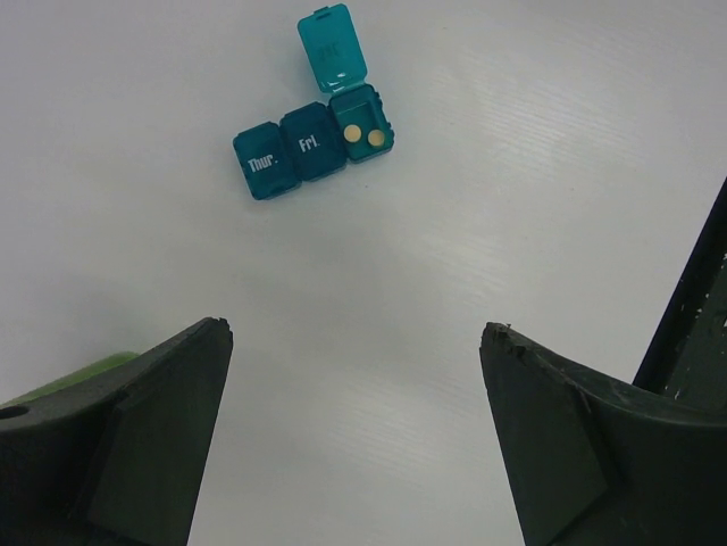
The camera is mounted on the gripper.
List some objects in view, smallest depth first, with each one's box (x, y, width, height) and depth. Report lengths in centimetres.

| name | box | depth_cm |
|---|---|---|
| green object | [298, 5, 70, 88] | 23.4 |
| teal pill organizer | [298, 5, 96, 158] | 23.4 |
| green object | [329, 84, 65, 79] | 24.9 |
| green object | [281, 102, 67, 79] | 25.0 |
| yellow round pill | [368, 130, 18, 18] | 25.0 |
| yellow round pill | [344, 124, 18, 19] | 25.0 |
| green object | [233, 122, 68, 78] | 25.1 |

